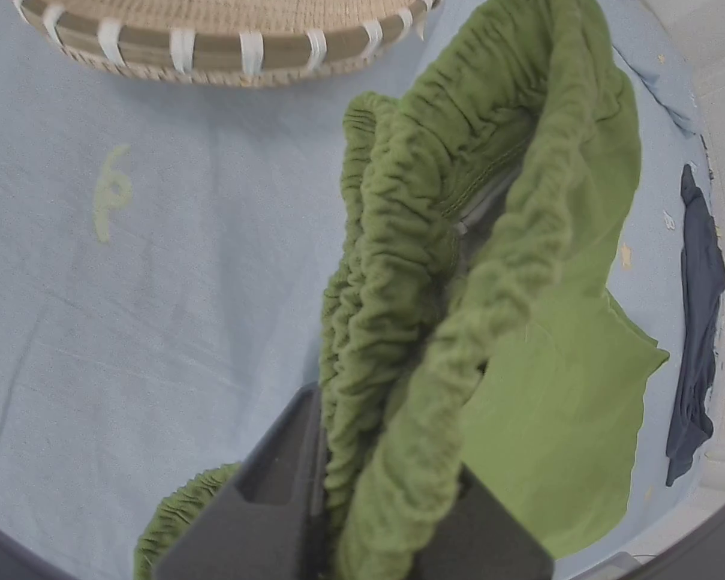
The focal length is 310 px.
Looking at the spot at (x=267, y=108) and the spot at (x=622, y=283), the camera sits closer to the spot at (x=267, y=108).
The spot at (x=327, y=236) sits 7.0 in from the camera.
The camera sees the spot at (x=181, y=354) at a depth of 5.9 in.
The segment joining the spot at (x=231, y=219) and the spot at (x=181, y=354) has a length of 3.0 in.
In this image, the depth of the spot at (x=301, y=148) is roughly 6.7 in.
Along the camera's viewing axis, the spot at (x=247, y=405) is 6.4 in out.
